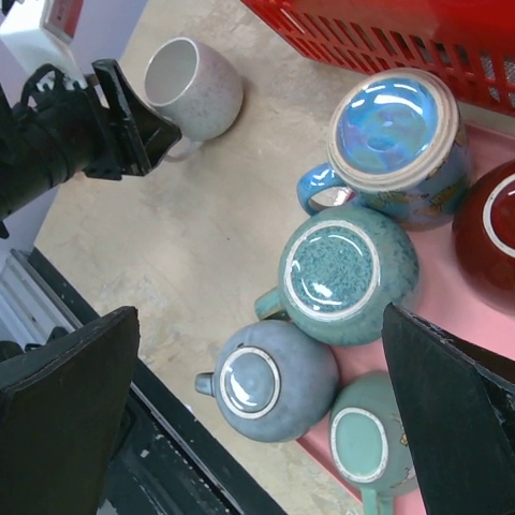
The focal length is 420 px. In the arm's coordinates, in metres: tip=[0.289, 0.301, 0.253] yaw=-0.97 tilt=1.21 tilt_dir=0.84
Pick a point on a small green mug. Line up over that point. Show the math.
Small green mug: pixel (369, 451)
Spot straight below the gripper: (415, 351)
Error right in the picture ≈ -0.023 m
Error up in the picture ≈ -0.069 m
Picture right, in the arm's axes = (cos(yaw), sin(yaw)) = (cos(-0.97), sin(-0.97)) = (0.565, -0.825)
Picture up, in the arm's axes = (-sin(yaw), cos(yaw)) = (0.825, 0.565)
Move = error right × picture right + error up × picture up = -0.023 × (0.565, -0.825) + (-0.069) × (0.825, 0.565) = (-0.070, -0.020) m
Goal = tip + move = (0.289, 0.301) + (-0.070, -0.020) = (0.219, 0.281) m
Distance to move = √((-0.070)² + (-0.020)²) = 0.073 m
Lined up before the move (within 0.02 m)? 0.073 ≥ 0.02, so no
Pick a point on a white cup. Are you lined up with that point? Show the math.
White cup: pixel (193, 86)
Spot straight below the gripper: (415, 351)
Error right in the picture ≈ -0.165 m
Error up in the picture ≈ 0.255 m
Picture right, in the arm's axes = (cos(yaw), sin(yaw)) = (cos(-0.97), sin(-0.97)) = (0.565, -0.825)
Picture up, in the arm's axes = (-sin(yaw), cos(yaw)) = (0.825, 0.565)
Move = error right × picture right + error up × picture up = -0.165 × (0.565, -0.825) + 0.255 × (0.825, 0.565) = (0.117, 0.280) m
Goal = tip + move = (0.289, 0.301) + (0.117, 0.280) = (0.406, 0.581) m
Distance to move = √(0.117² + 0.280²) = 0.303 m
Lined up (within 0.02 m)? 0.303 ≥ 0.02, so no
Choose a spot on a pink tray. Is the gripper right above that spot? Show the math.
Pink tray: pixel (451, 305)
Spot straight below the gripper: (415, 351)
Error right in the picture ≈ 0.031 m
Error up in the picture ≈ 0.035 m
Picture right, in the arm's axes = (cos(yaw), sin(yaw)) = (cos(-0.97), sin(-0.97)) = (0.565, -0.825)
Picture up, in the arm's axes = (-sin(yaw), cos(yaw)) = (0.825, 0.565)
Move = error right × picture right + error up × picture up = 0.031 × (0.565, -0.825) + 0.035 × (0.825, 0.565) = (0.046, -0.006) m
Goal = tip + move = (0.289, 0.301) + (0.046, -0.006) = (0.335, 0.295) m
Distance to move = √(0.046² + (-0.006)²) = 0.046 m
Lined up (within 0.02 m)? 0.046 ≥ 0.02, so no
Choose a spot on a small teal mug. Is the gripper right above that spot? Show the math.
Small teal mug: pixel (348, 263)
Spot straight below the gripper: (415, 351)
Error right in the picture ≈ -0.021 m
Error up in the picture ≈ 0.057 m
Picture right, in the arm's axes = (cos(yaw), sin(yaw)) = (cos(-0.97), sin(-0.97)) = (0.565, -0.825)
Picture up, in the arm's axes = (-sin(yaw), cos(yaw)) = (0.825, 0.565)
Move = error right × picture right + error up × picture up = -0.021 × (0.565, -0.825) + 0.057 × (0.825, 0.565) = (0.035, 0.050) m
Goal = tip + move = (0.289, 0.301) + (0.035, 0.050) = (0.324, 0.351) m
Distance to move = √(0.035² + 0.050²) = 0.061 m
Lined up (within 0.02 m)? 0.061 ≥ 0.02, so no
